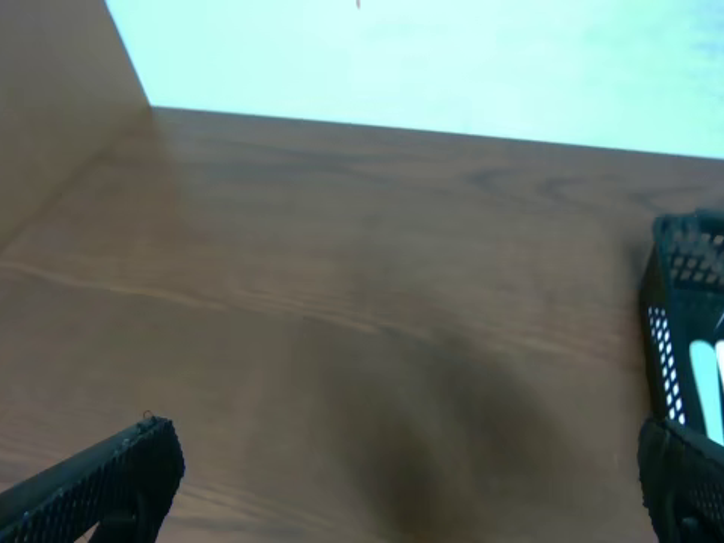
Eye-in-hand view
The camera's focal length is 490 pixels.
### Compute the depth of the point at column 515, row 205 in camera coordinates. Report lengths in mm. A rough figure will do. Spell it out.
Five hundred sixty-eight millimetres

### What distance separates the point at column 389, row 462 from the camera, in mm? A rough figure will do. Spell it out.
Three hundred eighty-six millimetres

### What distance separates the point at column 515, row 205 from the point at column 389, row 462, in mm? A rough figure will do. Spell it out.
Three hundred thirty-three millimetres

